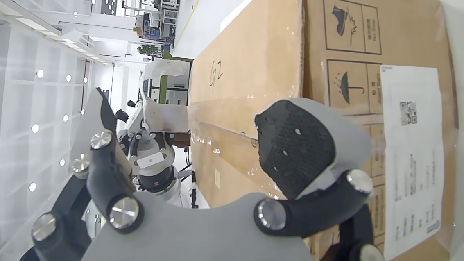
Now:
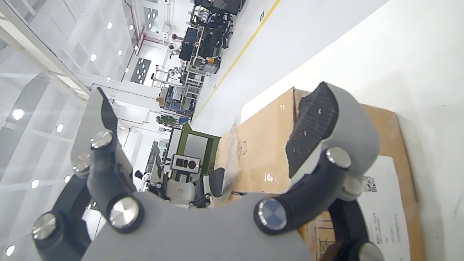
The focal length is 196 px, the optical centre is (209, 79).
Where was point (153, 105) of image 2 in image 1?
[131, 36]
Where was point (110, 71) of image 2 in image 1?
[75, 5]
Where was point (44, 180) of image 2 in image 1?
[43, 123]
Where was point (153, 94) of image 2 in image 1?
[129, 25]
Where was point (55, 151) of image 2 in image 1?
[44, 96]
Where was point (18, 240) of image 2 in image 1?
[37, 176]
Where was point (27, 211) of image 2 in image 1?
[37, 153]
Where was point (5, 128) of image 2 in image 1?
out of view
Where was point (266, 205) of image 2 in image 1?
on the gripper
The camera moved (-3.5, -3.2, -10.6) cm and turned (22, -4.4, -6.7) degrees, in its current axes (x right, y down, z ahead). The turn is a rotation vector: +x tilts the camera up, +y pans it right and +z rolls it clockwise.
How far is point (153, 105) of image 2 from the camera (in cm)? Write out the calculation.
Same point in image 1: (131, 36)
Lens distortion: small
With the camera's turn undone = (131, 36) rotated by (-22, 4.4, 6.7) degrees = (150, 105)
Shift in x = 150 - 153 = -3 px, too small to triangulate
Depth by eye ≈ 585.9 cm
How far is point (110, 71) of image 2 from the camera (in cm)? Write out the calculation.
Same point in image 1: (75, 5)
Lens distortion: small
With the camera's turn undone = (75, 5) rotated by (-22, 4.4, 6.7) degrees = (109, 72)
Shift in x = 109 - 110 = -1 px, too small to triangulate
Depth by eye ≈ 638.7 cm
